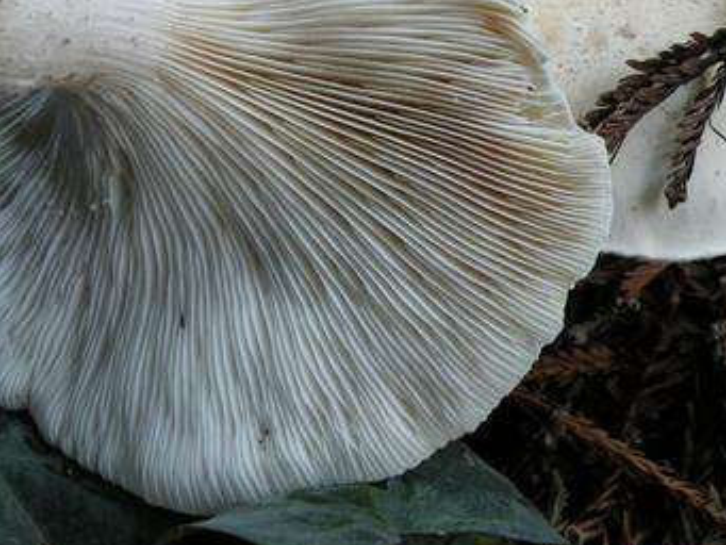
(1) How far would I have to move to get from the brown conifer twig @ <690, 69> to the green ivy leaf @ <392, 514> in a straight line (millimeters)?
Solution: roughly 80 mm
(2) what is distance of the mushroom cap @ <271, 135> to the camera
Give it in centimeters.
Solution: roughly 21.4 cm
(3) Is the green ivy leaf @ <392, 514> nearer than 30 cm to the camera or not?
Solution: yes
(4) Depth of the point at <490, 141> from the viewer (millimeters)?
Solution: roughly 211 mm
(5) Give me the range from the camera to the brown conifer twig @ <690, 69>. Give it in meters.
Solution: roughly 0.232 m
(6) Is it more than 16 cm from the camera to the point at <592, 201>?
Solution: yes
